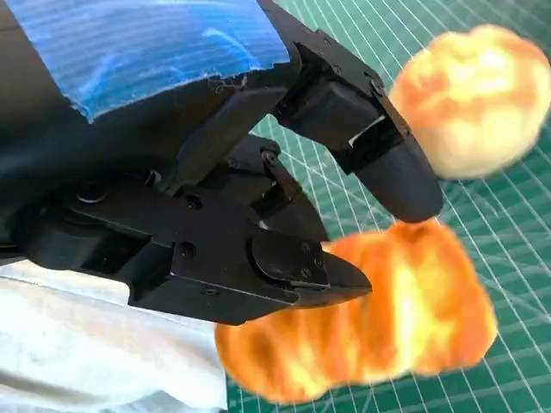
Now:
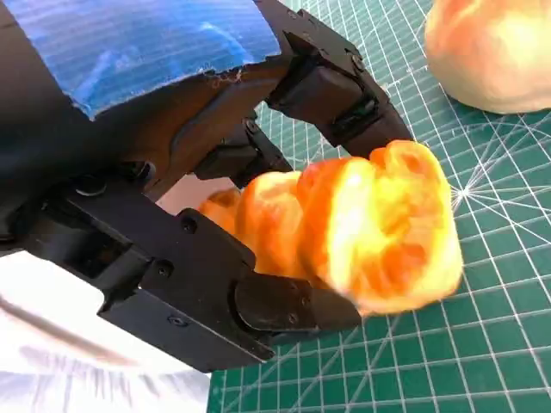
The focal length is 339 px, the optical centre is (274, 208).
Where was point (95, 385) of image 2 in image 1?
out of view
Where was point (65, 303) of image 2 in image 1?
[31, 351]
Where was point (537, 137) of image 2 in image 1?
[473, 198]
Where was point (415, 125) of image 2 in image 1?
hidden
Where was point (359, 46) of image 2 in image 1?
hidden
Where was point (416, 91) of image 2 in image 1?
hidden
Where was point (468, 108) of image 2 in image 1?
hidden
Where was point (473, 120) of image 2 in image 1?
hidden
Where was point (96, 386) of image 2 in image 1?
out of view
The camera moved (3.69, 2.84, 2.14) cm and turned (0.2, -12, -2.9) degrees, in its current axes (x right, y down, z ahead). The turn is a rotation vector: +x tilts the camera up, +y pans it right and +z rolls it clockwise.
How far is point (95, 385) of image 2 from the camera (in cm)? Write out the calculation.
Match in image 1: out of view, so can't triangulate
Estimated depth ~ 40.3 cm
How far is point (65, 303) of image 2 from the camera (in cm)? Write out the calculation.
Match in image 1: (31, 351)
Lens distortion: small
Without the rotation = (31, 351) rotated by (-0.2, 12, 2.9) degrees = (120, 327)
Parallax in x = 120 - 65 = 55 px
Pixels from centre = 120 - 274 = -154 px
Depth = (focal length * move right - pixels from centre * move ahead) / parallax = (339 * 3.69 - (-154) * 2.14) / 55 = (1250.91 - (-329.56)) / 55 = 1580.47 / 55 = 28.7 cm
